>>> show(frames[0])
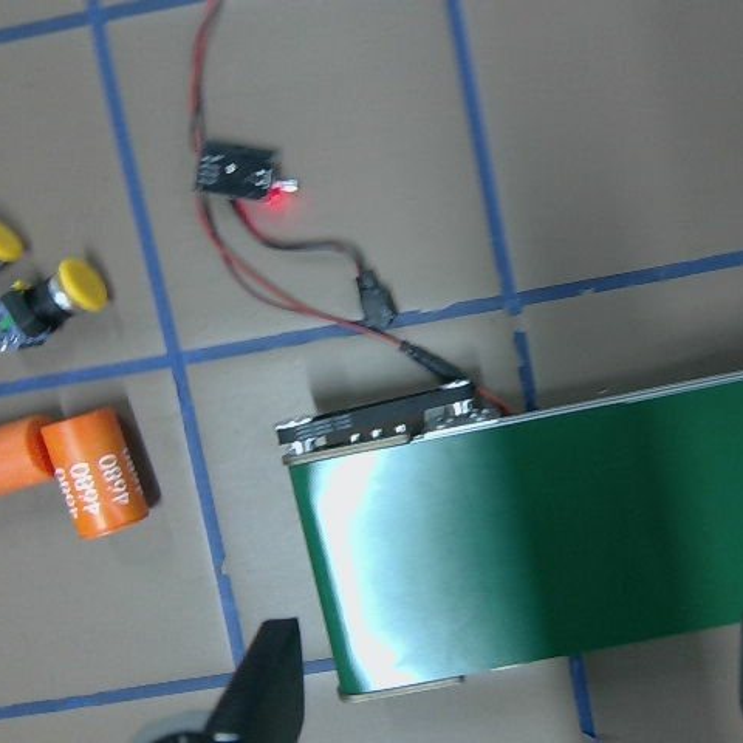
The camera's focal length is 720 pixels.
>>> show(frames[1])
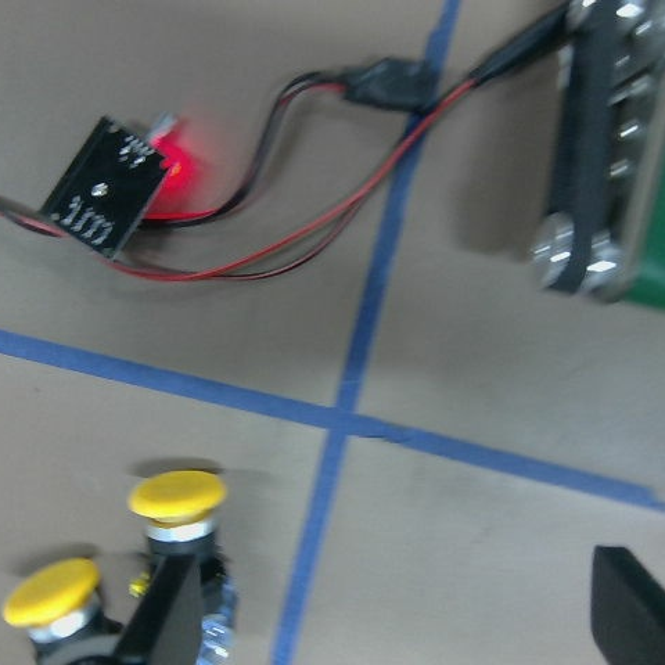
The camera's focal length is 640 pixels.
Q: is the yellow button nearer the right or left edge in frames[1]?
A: Left.
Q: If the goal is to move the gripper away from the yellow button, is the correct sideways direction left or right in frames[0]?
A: Right.
